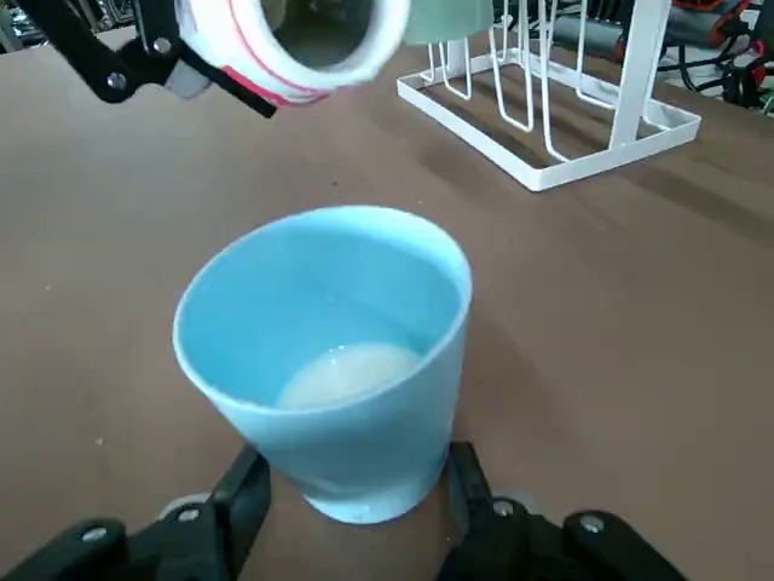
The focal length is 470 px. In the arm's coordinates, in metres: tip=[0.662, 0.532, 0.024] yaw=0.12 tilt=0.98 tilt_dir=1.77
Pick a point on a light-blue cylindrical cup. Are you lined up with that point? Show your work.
Light-blue cylindrical cup: pixel (333, 350)
Going straight down, the gripper lands at: (371, 483)
Offset right in the picture ≈ -0.011 m
Offset up in the picture ≈ 0.039 m
Picture right, in the arm's axes = (cos(yaw), sin(yaw)) = (cos(0.12), sin(0.12)) = (0.993, 0.120)
Picture up, in the arm's axes = (-sin(yaw), cos(yaw)) = (-0.120, 0.993)
Move = offset right · picture right + offset up · picture up = -0.011 · (0.993, 0.120) + 0.039 · (-0.120, 0.993) = (-0.016, 0.037) m
New position = tip + move = (0.662, 0.532) + (-0.016, 0.037) = (0.646, 0.569) m
Length of the move = √((-0.016)² + 0.037²) = 0.040 m
Lined up (within 0.02 m)? 0.040 ≥ 0.02, so no
